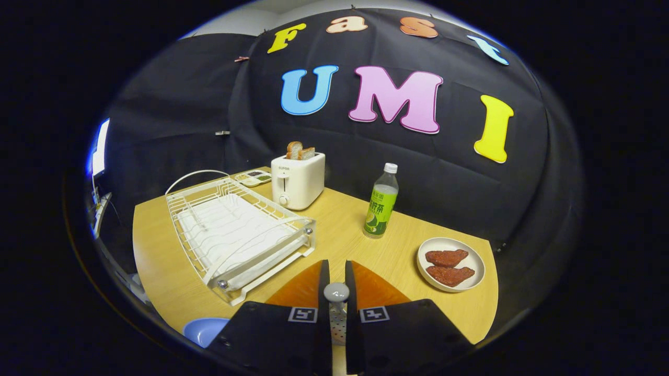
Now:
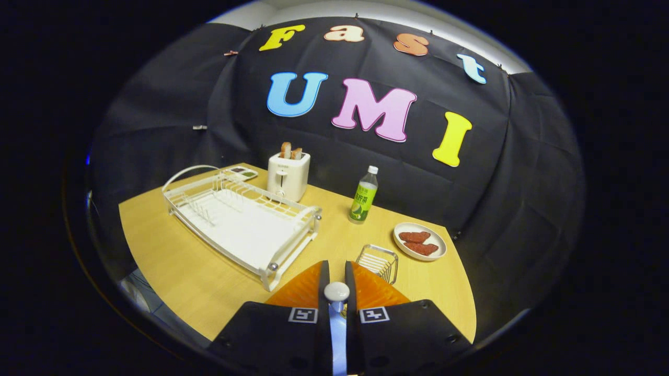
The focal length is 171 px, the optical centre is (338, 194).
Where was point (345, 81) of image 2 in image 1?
[357, 70]
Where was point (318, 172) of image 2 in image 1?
[337, 173]
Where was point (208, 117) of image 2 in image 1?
[229, 122]
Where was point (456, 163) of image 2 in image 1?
[502, 158]
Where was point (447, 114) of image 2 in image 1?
[483, 97]
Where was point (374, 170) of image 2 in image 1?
[392, 168]
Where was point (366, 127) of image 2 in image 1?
[388, 119]
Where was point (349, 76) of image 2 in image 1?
[361, 64]
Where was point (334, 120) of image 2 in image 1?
[352, 113]
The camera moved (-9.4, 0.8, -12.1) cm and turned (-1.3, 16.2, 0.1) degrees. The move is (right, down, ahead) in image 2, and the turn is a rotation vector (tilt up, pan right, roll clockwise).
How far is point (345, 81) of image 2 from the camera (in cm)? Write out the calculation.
In image 1: (357, 70)
Lens distortion: too large to triangulate
Depth by eye ≈ 60.1 cm
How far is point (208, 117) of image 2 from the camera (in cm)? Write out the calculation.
In image 1: (229, 122)
Lens distortion: too large to triangulate
Depth by eye ≈ 72.7 cm
